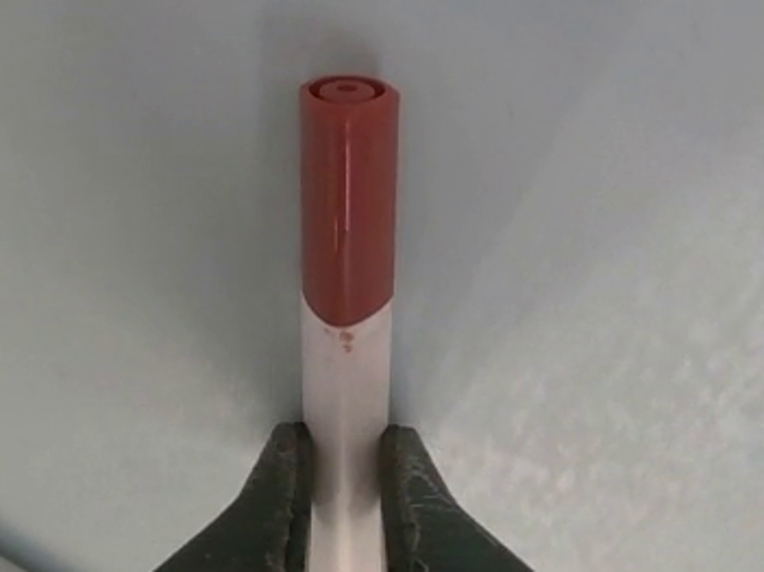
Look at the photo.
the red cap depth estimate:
11.1 centimetres
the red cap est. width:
1.2 centimetres
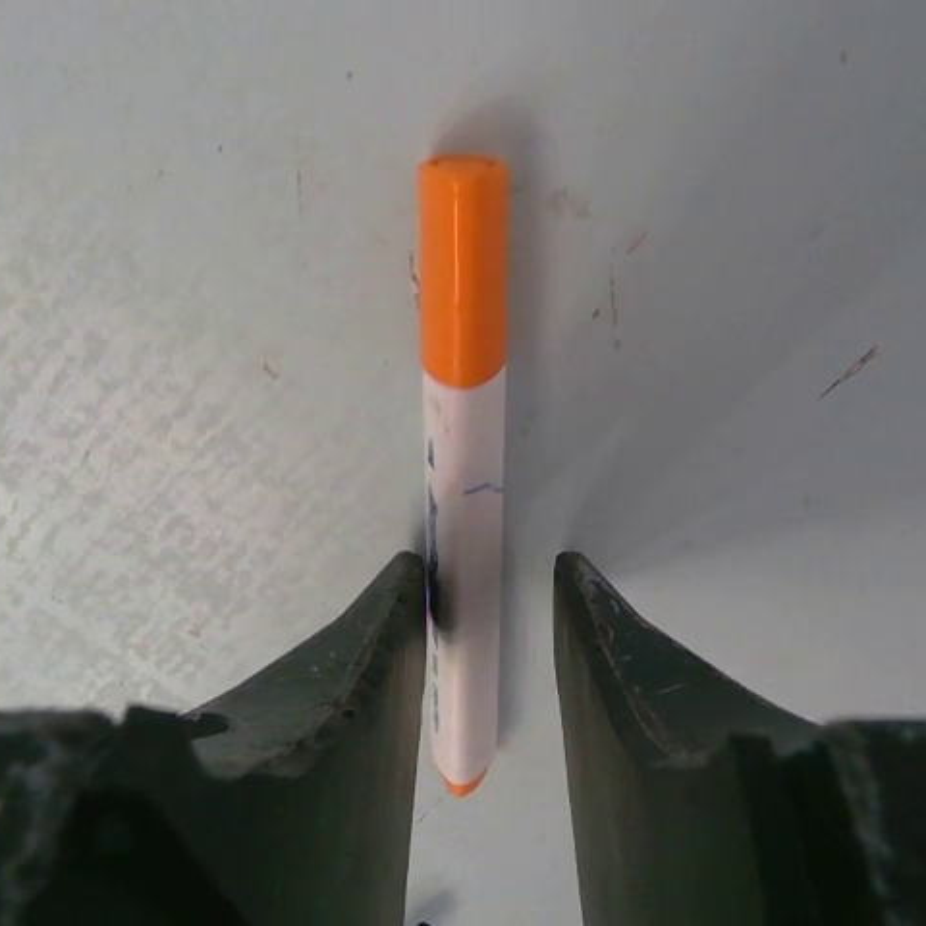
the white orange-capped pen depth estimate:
10.7 centimetres
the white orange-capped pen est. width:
1.2 centimetres
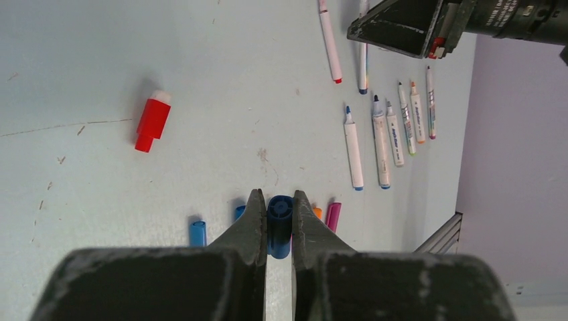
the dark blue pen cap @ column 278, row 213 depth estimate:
11.5 centimetres
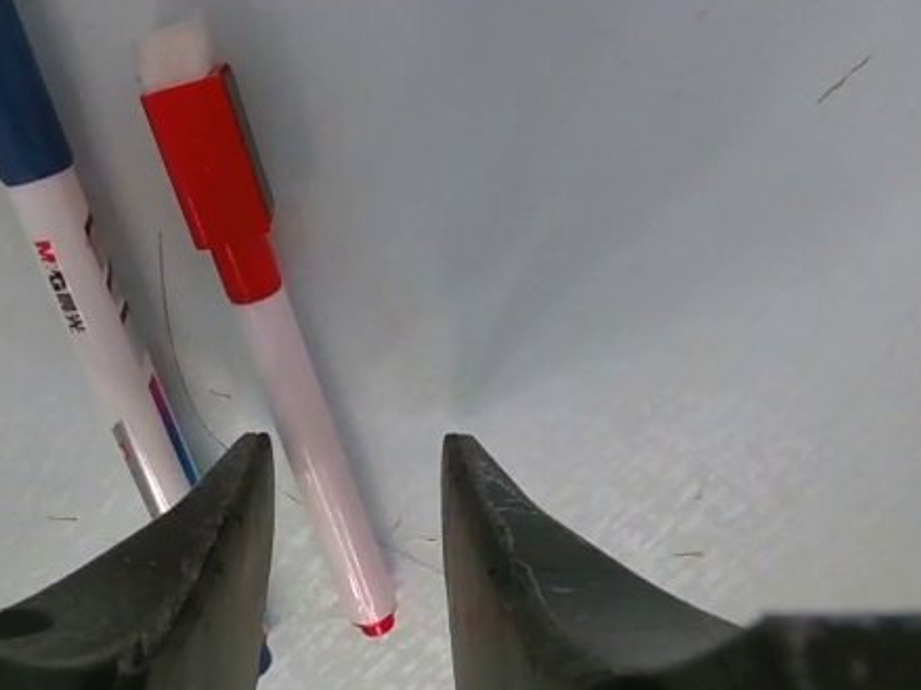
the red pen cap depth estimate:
12.6 centimetres
